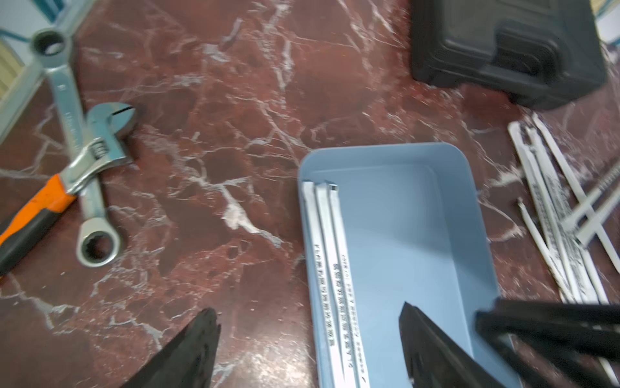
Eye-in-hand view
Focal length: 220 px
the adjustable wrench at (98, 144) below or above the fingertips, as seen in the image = above
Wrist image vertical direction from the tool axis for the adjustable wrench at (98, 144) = up
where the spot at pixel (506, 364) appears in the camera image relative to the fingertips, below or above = below
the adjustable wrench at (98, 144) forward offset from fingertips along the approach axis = 0.134 m
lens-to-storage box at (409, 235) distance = 0.244 m
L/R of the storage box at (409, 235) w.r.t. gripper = right
